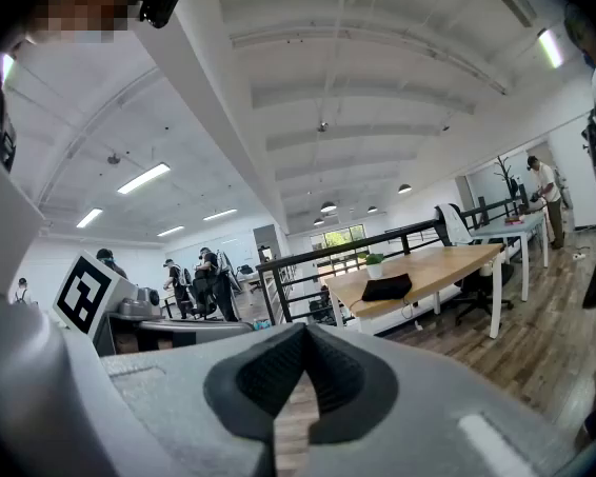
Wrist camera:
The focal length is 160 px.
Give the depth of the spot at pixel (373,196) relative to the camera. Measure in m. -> 6.47m
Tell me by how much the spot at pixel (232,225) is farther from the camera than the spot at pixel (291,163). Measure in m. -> 1.13m
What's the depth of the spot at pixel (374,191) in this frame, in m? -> 6.44m
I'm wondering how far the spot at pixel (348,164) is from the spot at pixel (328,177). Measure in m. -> 0.89m
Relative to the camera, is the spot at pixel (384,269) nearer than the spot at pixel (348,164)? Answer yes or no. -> yes
